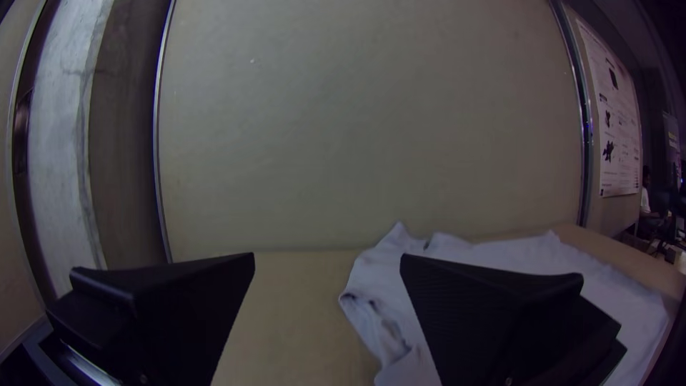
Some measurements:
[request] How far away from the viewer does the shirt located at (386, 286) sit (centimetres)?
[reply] 38.5
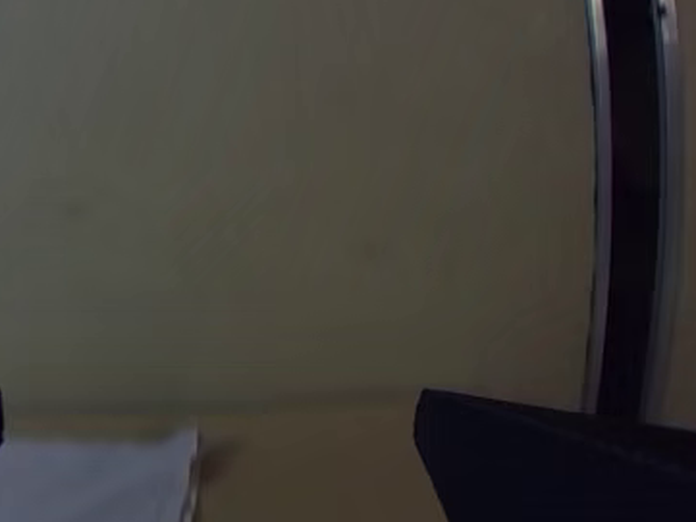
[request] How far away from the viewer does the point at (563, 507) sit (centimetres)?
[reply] 7.3
